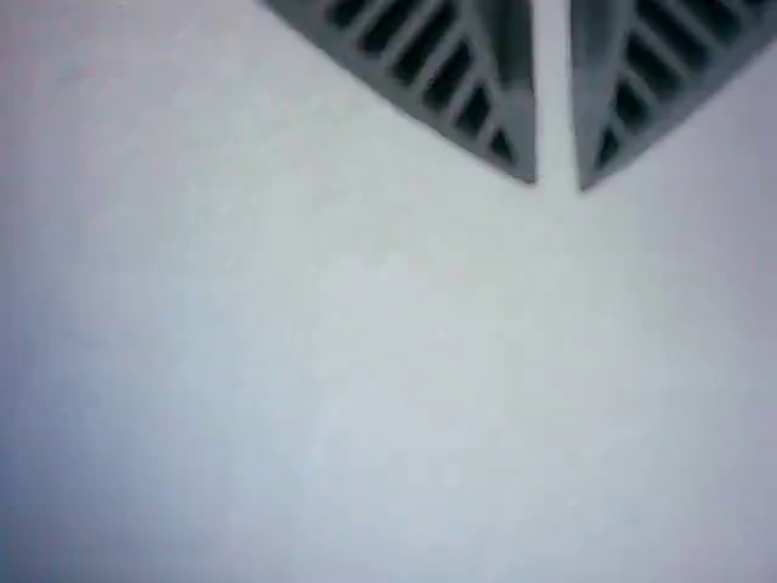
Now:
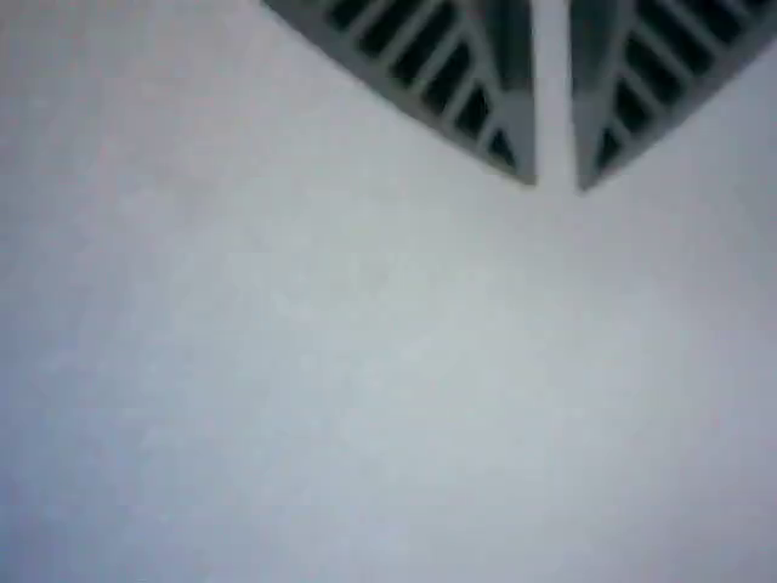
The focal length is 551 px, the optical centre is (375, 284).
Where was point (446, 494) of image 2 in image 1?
[383, 536]
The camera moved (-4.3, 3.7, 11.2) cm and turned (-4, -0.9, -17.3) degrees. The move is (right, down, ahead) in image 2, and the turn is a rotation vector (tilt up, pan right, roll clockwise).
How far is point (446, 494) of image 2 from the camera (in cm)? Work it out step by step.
Same point in image 1: (383, 536)
Lens distortion: small
With the camera's turn undone = (383, 536) rotated by (4, 0.9, 17.3) degrees = (324, 484)
Shift in x = 324 - 446 = -122 px
Pixels from centre = 324 - 375 = -51 px
Depth = (focal length * move right - pixels from centre * move ahead) / shift = (551 * (-4.3) - (-51) * 11.2) / (-122) = (-2369.3 - (-571.2)) / (-122) = -1798.1 / (-122) = 14.7 cm
